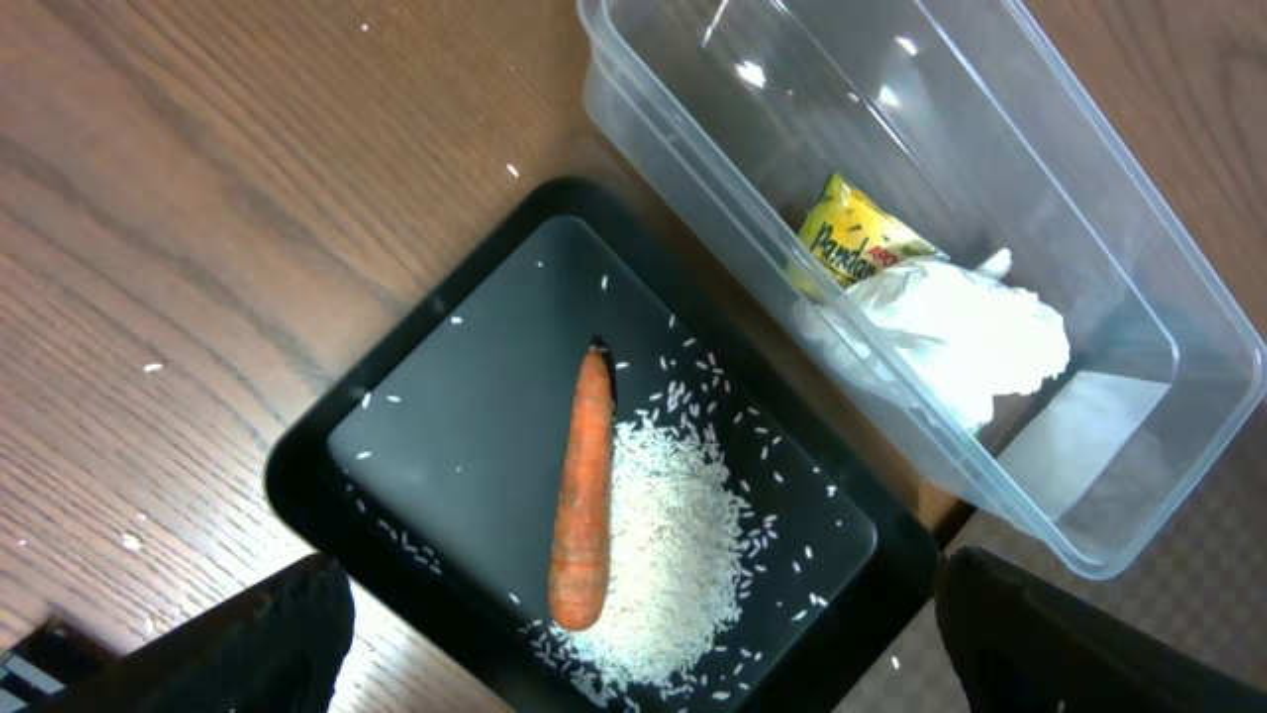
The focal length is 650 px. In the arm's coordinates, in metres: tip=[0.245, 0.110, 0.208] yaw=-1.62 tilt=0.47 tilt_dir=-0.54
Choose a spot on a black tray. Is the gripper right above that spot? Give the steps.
Black tray: pixel (410, 482)
Where the gripper would land: (530, 405)
Offset right in the image ~ -0.055 m
Offset up in the image ~ -0.035 m
Image right, in the arm's axes = (cos(yaw), sin(yaw)) = (cos(-1.62), sin(-1.62)) = (-0.049, -0.999)
Image up, in the arm's axes = (-sin(yaw), cos(yaw)) = (0.999, -0.049)
Move = offset right * image right + offset up * image up = -0.055 * (-0.049, -0.999) + (-0.035) * (0.999, -0.049) = (-0.032, 0.057) m
New position = tip + move = (0.245, 0.110) + (-0.032, 0.057) = (0.213, 0.167) m
Length of the move = sqrt((-0.032)**2 + 0.057**2) = 0.065 m
Lined up (within 0.02 m)? 0.065 >= 0.02, so no
